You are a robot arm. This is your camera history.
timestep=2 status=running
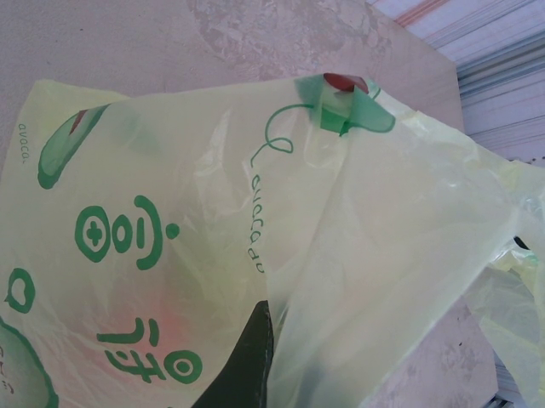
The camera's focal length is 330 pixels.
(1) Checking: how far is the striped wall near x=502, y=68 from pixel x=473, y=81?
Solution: approx. 0.058 metres
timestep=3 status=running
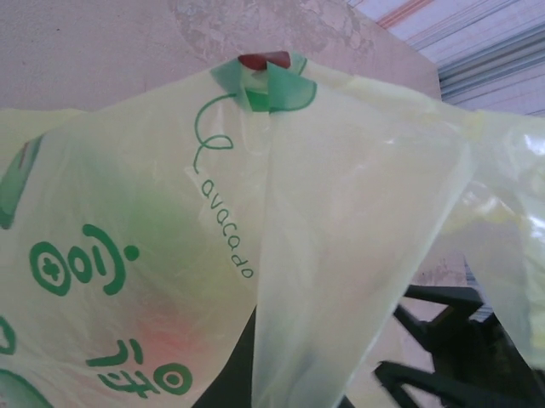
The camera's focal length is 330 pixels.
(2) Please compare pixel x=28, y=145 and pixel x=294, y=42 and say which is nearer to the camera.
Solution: pixel x=28, y=145
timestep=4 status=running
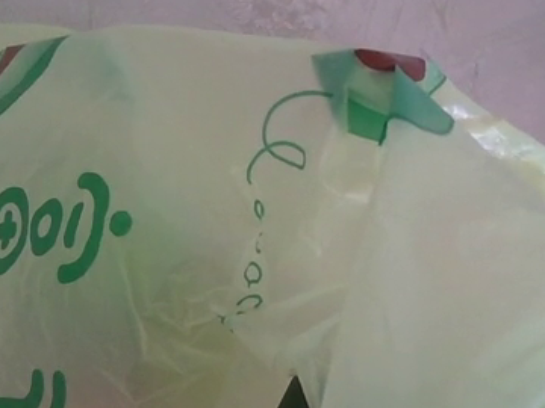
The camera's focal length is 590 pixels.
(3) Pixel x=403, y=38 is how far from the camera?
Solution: approx. 0.495 metres
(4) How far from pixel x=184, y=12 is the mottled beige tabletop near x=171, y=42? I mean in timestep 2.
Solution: approx. 0.040 metres
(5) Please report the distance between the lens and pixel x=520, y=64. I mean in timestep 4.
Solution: approx. 0.634 metres
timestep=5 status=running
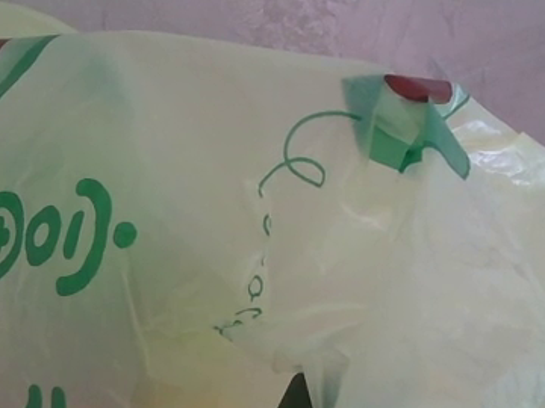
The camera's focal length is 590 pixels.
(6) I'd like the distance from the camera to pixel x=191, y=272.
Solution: approx. 0.123 metres
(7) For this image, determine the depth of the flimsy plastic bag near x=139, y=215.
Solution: approx. 0.127 metres
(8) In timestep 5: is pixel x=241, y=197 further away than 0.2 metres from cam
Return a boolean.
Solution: false
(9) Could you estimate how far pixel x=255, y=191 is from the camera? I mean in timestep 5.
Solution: approx. 0.125 metres
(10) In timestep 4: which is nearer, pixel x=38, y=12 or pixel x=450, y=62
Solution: pixel x=38, y=12
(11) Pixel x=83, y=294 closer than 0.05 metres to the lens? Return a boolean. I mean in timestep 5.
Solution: false
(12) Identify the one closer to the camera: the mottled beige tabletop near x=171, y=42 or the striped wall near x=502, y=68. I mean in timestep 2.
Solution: the mottled beige tabletop
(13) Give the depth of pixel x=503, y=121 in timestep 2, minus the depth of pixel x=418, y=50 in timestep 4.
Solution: 0.205 metres
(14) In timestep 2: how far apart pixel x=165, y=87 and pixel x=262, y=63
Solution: approx. 0.127 metres
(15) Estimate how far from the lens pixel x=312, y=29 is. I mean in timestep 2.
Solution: approx. 0.438 metres
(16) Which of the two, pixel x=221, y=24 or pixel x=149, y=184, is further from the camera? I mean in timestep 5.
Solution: pixel x=221, y=24
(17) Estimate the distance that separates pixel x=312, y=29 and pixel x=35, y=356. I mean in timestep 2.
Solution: approx. 0.448 metres
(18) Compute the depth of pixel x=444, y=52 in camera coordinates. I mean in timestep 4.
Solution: approx. 0.535 metres
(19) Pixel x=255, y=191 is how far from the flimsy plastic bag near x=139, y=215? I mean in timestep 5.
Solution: approx. 0.025 metres
